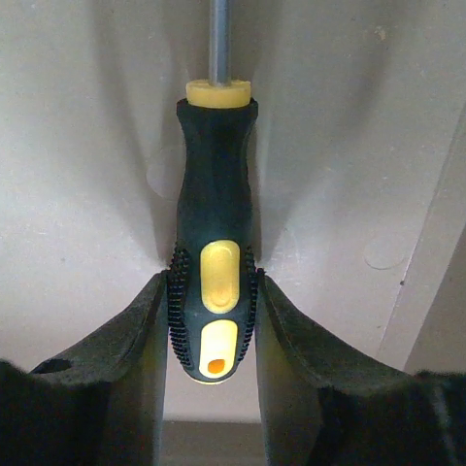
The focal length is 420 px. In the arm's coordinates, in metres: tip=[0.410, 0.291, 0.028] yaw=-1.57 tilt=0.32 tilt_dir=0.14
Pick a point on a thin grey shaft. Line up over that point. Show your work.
Thin grey shaft: pixel (216, 39)
Where the gripper would land: (213, 280)
Offset right in the image ≈ 0.001 m
Offset up in the image ≈ 0.079 m
Image right, in the arm's axes = (cos(yaw), sin(yaw)) = (cos(-1.57), sin(-1.57)) = (0.001, -1.000)
Image up, in the arm's axes = (-sin(yaw), cos(yaw)) = (1.000, 0.001)
Move = offset right * image right + offset up * image up = 0.001 * (0.001, -1.000) + 0.079 * (1.000, 0.001) = (0.079, -0.001) m
Goal = tip + move = (0.410, 0.291) + (0.079, -0.001) = (0.489, 0.290) m
Length of the move = sqrt(0.079^2 + (-0.001)^2) = 0.079 m
Lined up already (within 0.02 m)? 0.079 >= 0.02, so no
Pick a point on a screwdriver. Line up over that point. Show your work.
Screwdriver: pixel (213, 272)
Where the gripper would land: (213, 280)
Offset right in the image ≈ 0.001 m
Offset up in the image ≈ 0.018 m
Image right, in the arm's axes = (cos(yaw), sin(yaw)) = (cos(-1.57), sin(-1.57)) = (0.001, -1.000)
Image up, in the arm's axes = (-sin(yaw), cos(yaw)) = (1.000, 0.001)
Move = offset right * image right + offset up * image up = 0.001 * (0.001, -1.000) + 0.018 * (1.000, 0.001) = (0.018, -0.001) m
Goal = tip + move = (0.410, 0.291) + (0.018, -0.001) = (0.428, 0.290) m
Length of the move = sqrt(0.018^2 + (-0.001)^2) = 0.018 m
Lined up already (within 0.02 m)? 0.018 < 0.02, so yes
